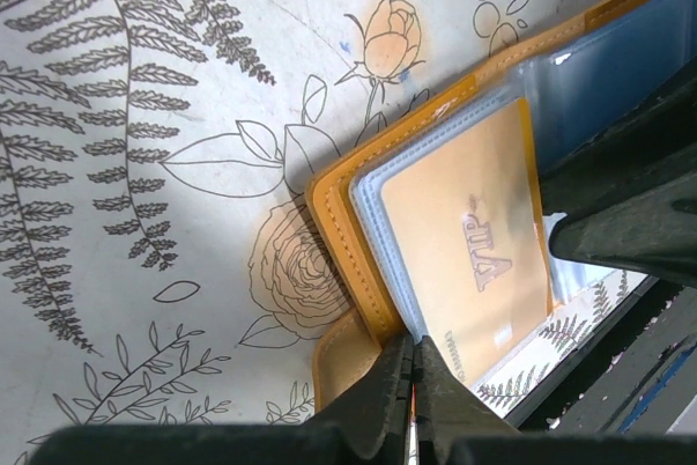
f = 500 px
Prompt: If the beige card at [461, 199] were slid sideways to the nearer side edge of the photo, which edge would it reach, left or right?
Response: right

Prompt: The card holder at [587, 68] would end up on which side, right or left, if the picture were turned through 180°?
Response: left

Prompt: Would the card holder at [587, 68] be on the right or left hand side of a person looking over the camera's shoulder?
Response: right

